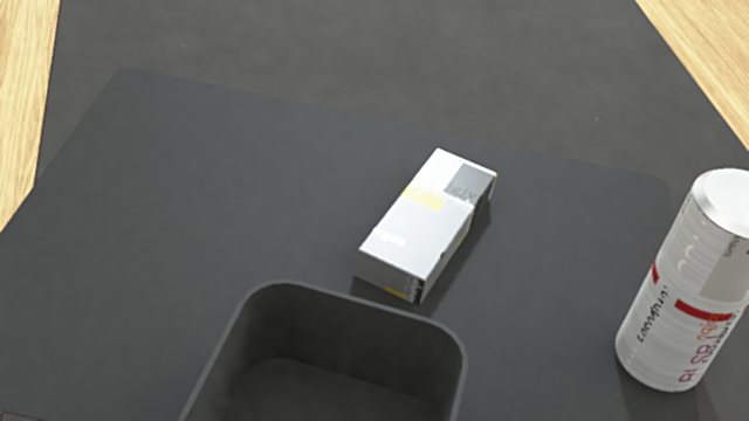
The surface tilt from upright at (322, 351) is 0 deg.
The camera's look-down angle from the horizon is 43 deg.
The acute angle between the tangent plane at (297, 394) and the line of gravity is 90 deg.
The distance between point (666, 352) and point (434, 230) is 16 cm.
